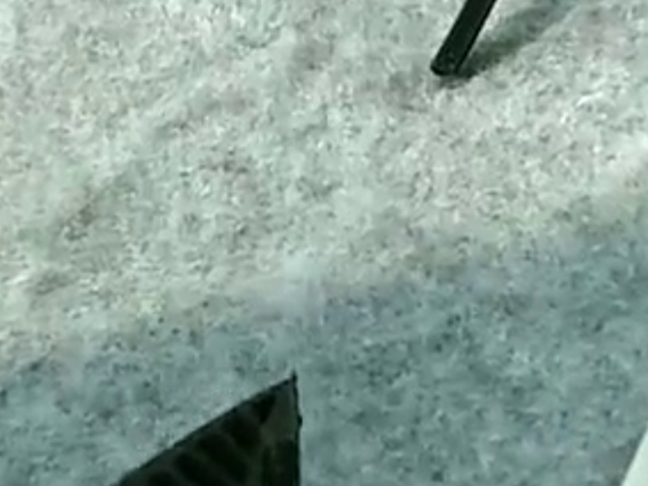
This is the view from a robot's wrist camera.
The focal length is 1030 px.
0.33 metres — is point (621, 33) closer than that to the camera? yes
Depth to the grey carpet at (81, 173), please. 145 millimetres
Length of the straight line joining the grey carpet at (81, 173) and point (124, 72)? 15 millimetres
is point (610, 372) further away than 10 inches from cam no
